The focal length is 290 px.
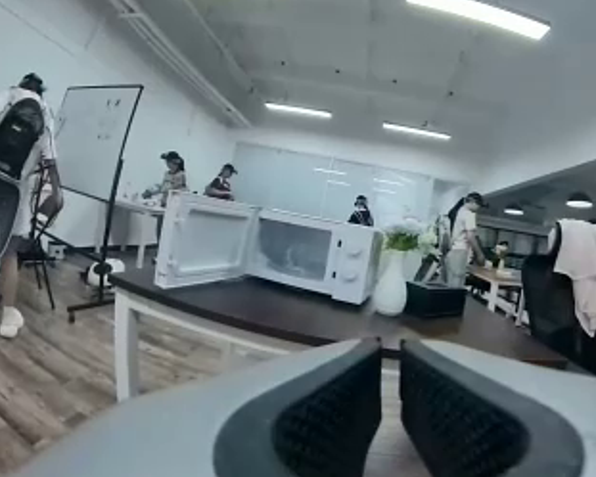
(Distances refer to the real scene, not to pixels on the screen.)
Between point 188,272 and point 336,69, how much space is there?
5.290m

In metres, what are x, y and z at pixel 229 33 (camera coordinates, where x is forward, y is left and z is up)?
(4.461, 1.410, 3.437)

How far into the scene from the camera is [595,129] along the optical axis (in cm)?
197.2

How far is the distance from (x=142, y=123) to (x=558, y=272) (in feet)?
16.234

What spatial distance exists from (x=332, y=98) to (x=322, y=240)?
18.914 ft

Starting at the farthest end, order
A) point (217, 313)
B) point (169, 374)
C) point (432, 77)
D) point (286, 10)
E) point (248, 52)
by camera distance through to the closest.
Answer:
point (248, 52), point (432, 77), point (286, 10), point (169, 374), point (217, 313)

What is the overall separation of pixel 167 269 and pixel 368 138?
5.735 meters

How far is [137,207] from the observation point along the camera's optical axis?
405.6 cm

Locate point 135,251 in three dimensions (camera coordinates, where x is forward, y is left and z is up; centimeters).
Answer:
(458.2, 253.8, -24.6)

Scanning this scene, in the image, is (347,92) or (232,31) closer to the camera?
(232,31)

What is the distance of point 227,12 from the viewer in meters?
3.886

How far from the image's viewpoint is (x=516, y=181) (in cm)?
382.3

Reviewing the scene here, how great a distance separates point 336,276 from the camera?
3.040 ft

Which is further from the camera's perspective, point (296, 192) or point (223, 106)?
point (296, 192)

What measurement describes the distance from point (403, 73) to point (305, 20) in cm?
194.5

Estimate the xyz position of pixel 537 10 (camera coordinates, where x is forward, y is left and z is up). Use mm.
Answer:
(1846, -2479, 2567)

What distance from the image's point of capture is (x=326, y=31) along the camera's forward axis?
3.809 meters

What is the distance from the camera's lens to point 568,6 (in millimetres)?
1554

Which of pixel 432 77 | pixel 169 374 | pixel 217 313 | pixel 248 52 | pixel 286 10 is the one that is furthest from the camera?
pixel 248 52

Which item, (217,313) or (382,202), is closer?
(217,313)

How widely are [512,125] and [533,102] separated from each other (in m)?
0.710

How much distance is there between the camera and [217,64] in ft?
15.252

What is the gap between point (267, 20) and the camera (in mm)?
3891
